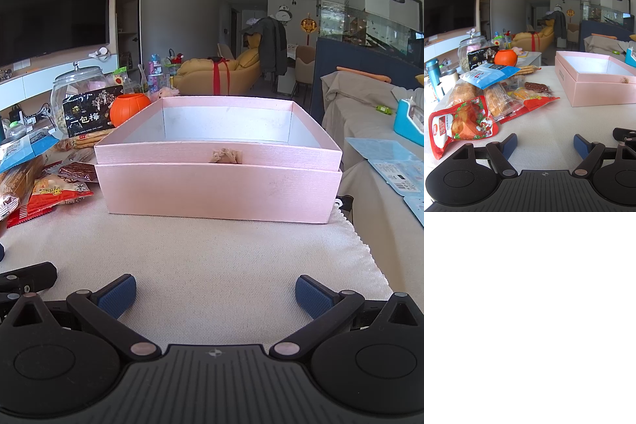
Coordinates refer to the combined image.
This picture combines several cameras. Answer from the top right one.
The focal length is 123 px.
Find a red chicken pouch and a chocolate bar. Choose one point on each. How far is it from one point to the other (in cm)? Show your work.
Red chicken pouch: at (461, 123), depth ≈ 15.6 cm
Chocolate bar: at (536, 86), depth ≈ 25.2 cm
Offset across the image ≈ 13.2 cm
Depth offset = 25.2 − 15.6 = 9.6 cm
Straight-line distance = √(offset across the image² + depth offset²) = √(13.2² + 9.6²) = 16.3 cm
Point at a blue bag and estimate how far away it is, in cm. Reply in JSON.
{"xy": [490, 75], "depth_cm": 21.5}
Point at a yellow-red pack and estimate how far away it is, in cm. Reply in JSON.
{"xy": [531, 97], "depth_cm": 20.8}
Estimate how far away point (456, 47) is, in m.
1.47
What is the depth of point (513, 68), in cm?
23.9
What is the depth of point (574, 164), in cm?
13.2
